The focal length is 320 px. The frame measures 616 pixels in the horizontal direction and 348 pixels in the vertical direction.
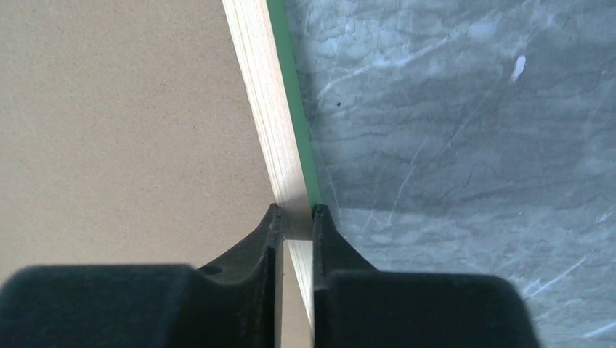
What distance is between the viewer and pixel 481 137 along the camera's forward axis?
0.421 ft

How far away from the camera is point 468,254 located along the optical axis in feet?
0.514

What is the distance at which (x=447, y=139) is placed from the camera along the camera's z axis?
13.1 cm

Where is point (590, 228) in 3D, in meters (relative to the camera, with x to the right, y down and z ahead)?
(0.123, 0.025, 0.138)

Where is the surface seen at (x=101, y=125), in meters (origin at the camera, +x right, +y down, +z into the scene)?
(-0.110, -0.024, 0.162)

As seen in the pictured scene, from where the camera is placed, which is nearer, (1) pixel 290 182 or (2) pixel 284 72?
(2) pixel 284 72

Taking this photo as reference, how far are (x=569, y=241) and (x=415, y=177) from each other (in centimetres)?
7.8

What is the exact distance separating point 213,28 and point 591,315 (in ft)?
0.751

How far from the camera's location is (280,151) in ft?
0.459

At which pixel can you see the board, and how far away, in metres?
[109,109], 0.156 metres

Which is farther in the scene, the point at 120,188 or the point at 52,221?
the point at 52,221

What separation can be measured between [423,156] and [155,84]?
0.411ft

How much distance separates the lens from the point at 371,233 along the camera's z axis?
0.531 ft

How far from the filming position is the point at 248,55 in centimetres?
12.3

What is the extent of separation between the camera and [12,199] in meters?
0.204

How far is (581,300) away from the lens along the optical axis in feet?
0.518

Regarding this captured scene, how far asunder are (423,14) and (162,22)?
0.104 meters

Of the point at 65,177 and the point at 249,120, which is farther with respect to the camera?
the point at 65,177
